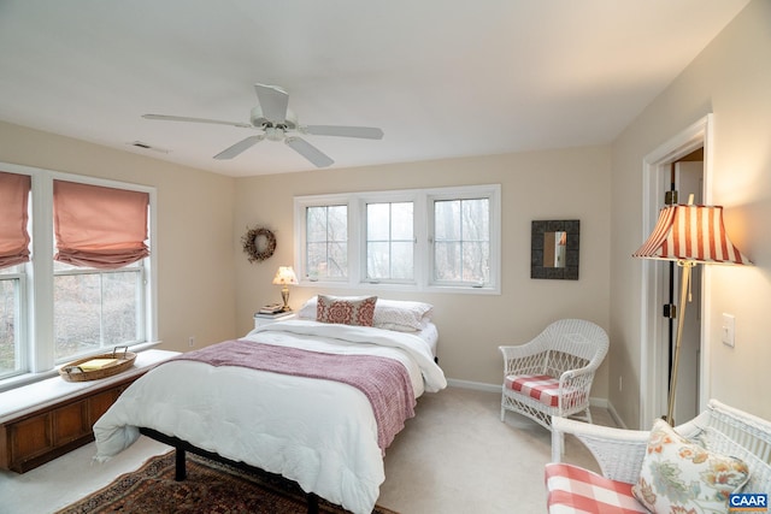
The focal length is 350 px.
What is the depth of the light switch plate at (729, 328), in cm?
149.3
